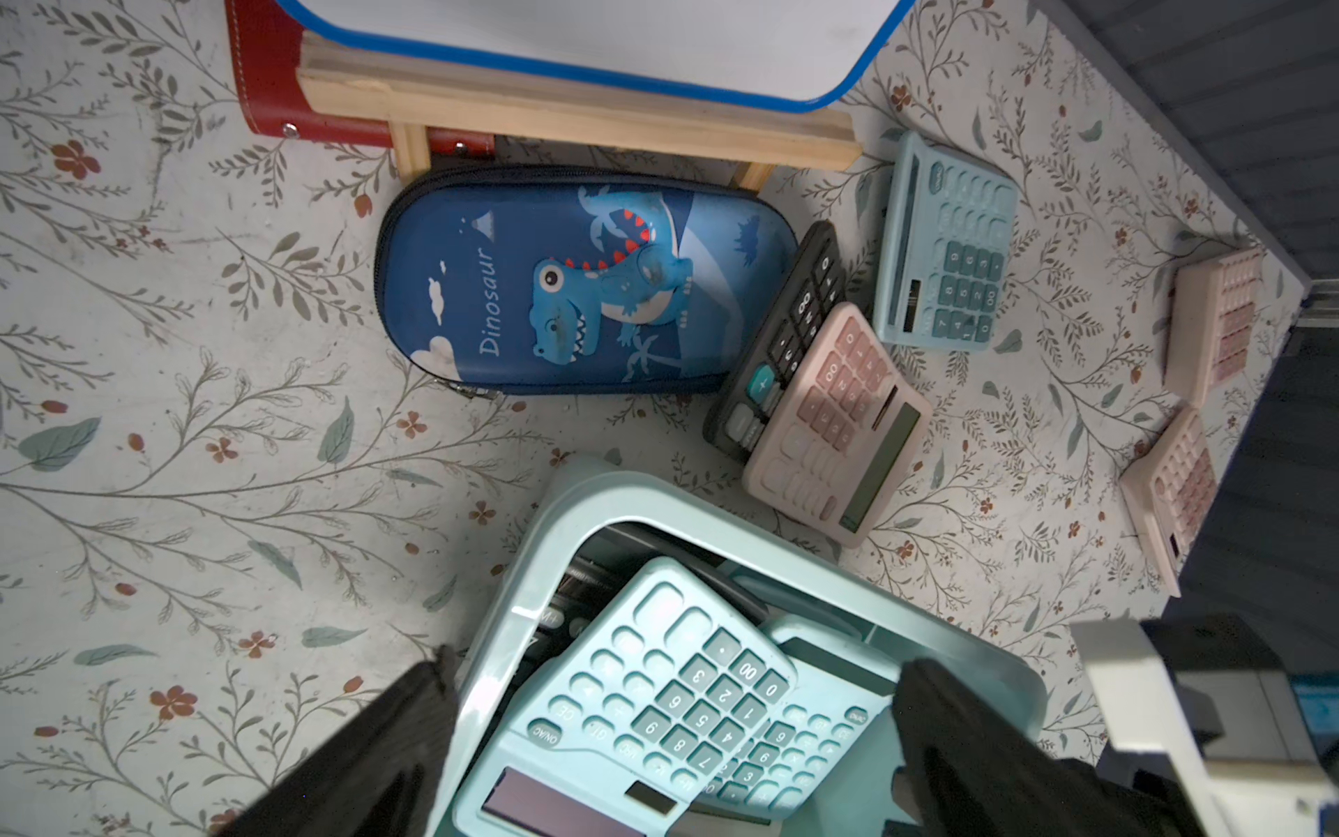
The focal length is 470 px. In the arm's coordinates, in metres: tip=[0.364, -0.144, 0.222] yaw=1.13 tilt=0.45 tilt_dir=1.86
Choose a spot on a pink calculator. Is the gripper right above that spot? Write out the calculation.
Pink calculator: pixel (840, 427)
Spot straight below the gripper: (553, 447)
Error right in the image: about 0.176 m
Error up in the image: about 0.008 m
Image right, in the arm's axes = (cos(yaw), sin(yaw)) = (cos(1.13), sin(1.13)) = (0.427, 0.904)
Image up, in the arm's axes = (-sin(yaw), cos(yaw)) = (-0.904, 0.427)
Move = error right * image right + error up * image up = 0.176 * (0.427, 0.904) + 0.008 * (-0.904, 0.427) = (0.068, 0.163) m
Target = tip + move = (0.364, -0.144) + (0.068, 0.163) = (0.432, 0.019) m
Length of the move = sqrt(0.068^2 + 0.163^2) = 0.177 m
Lined up (within 0.02 m)? 0.177 >= 0.02, so no
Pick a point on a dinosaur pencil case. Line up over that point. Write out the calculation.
Dinosaur pencil case: pixel (579, 282)
Spot straight below the gripper: (553, 447)
Error right in the image: about 0.012 m
Error up in the image: about 0.089 m
Image right, in the arm's axes = (cos(yaw), sin(yaw)) = (cos(1.13), sin(1.13)) = (0.427, 0.904)
Image up, in the arm's axes = (-sin(yaw), cos(yaw)) = (-0.904, 0.427)
Move = error right * image right + error up * image up = 0.012 * (0.427, 0.904) + 0.089 * (-0.904, 0.427) = (-0.075, 0.049) m
Target = tip + move = (0.364, -0.144) + (-0.075, 0.049) = (0.289, -0.095) m
Length of the move = sqrt((-0.075)^2 + 0.049^2) = 0.090 m
Lined up to begin with (within 0.02 m)? 0.090 >= 0.02, so no
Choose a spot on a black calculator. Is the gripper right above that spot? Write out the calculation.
Black calculator: pixel (789, 340)
Spot straight below the gripper: (553, 447)
Error right in the image: about 0.113 m
Error up in the image: about 0.060 m
Image right, in the arm's axes = (cos(yaw), sin(yaw)) = (cos(1.13), sin(1.13)) = (0.427, 0.904)
Image up, in the arm's axes = (-sin(yaw), cos(yaw)) = (-0.904, 0.427)
Move = error right * image right + error up * image up = 0.113 * (0.427, 0.904) + 0.060 * (-0.904, 0.427) = (-0.006, 0.128) m
Target = tip + move = (0.364, -0.144) + (-0.006, 0.128) = (0.358, -0.016) m
Length of the move = sqrt((-0.006)^2 + 0.128^2) = 0.128 m
Lined up (within 0.02 m)? 0.128 >= 0.02, so no
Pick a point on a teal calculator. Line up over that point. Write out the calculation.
Teal calculator: pixel (941, 247)
Spot straight below the gripper: (553, 447)
Error right in the image: about 0.264 m
Error up in the image: about 0.117 m
Image right, in the arm's axes = (cos(yaw), sin(yaw)) = (cos(1.13), sin(1.13)) = (0.427, 0.904)
Image up, in the arm's axes = (-sin(yaw), cos(yaw)) = (-0.904, 0.427)
Move = error right * image right + error up * image up = 0.264 * (0.427, 0.904) + 0.117 * (-0.904, 0.427) = (0.007, 0.289) m
Target = tip + move = (0.364, -0.144) + (0.007, 0.289) = (0.371, 0.145) m
Length of the move = sqrt(0.007^2 + 0.289^2) = 0.289 m
Lined up to begin with (within 0.02 m)? 0.289 >= 0.02, so no
